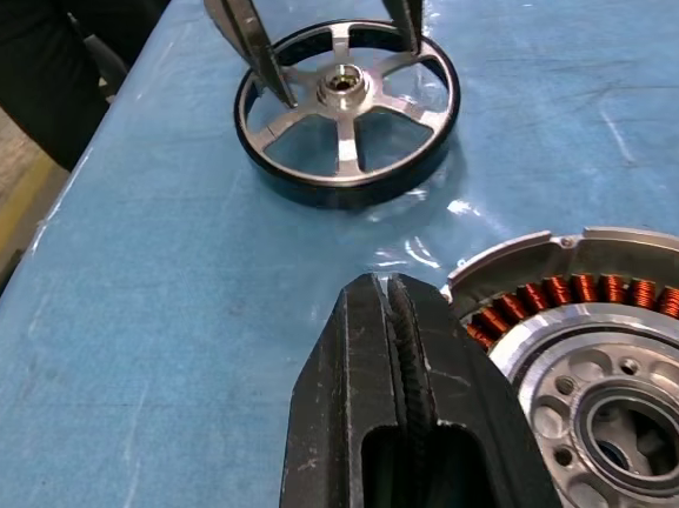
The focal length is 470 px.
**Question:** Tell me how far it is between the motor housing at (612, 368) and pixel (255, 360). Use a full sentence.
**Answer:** Going straight from the motor housing at (612, 368) to pixel (255, 360) covers 93 millimetres.

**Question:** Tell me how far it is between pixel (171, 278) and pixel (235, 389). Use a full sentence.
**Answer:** Going straight from pixel (171, 278) to pixel (235, 389) covers 51 millimetres.

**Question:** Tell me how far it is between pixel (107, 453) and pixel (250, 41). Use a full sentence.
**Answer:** Going straight from pixel (107, 453) to pixel (250, 41) covers 130 millimetres.

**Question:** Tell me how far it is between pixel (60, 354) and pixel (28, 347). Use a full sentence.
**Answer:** Going straight from pixel (60, 354) to pixel (28, 347) covers 14 millimetres.

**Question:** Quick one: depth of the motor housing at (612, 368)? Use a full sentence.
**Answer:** The camera is separated from the motor housing at (612, 368) by 104 millimetres.

